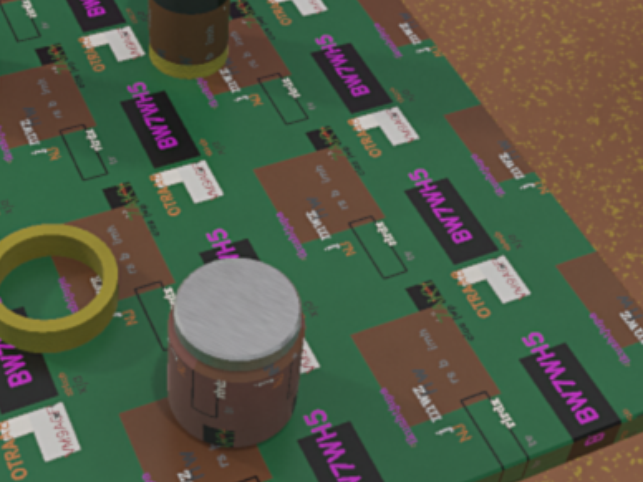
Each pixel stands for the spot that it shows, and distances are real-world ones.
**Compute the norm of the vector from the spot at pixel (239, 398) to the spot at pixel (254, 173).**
0.256 meters

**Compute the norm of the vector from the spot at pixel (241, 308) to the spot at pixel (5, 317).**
0.178 meters

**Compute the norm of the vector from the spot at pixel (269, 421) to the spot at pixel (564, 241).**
0.291 meters

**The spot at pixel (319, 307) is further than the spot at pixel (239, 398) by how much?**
0.129 meters

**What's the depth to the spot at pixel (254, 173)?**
1.040 meters

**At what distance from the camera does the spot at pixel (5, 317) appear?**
0.902 meters

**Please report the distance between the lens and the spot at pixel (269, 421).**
0.864 meters

